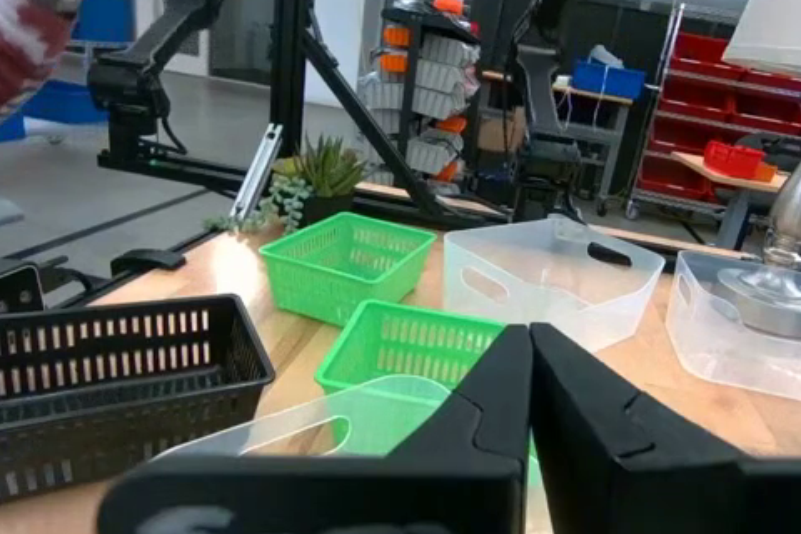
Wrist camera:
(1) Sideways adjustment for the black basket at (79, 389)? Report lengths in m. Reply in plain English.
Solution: Maybe 0.256 m left.
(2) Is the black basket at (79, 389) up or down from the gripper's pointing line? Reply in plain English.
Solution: It's down.
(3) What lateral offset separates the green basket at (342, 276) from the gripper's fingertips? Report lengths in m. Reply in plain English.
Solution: 0.115 m left.
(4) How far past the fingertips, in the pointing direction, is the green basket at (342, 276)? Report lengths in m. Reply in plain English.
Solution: Around 0.304 m forward.
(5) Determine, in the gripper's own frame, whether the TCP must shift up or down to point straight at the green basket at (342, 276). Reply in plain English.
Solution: Move the gripper down.
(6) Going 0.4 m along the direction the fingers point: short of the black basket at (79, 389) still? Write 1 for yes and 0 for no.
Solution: 0
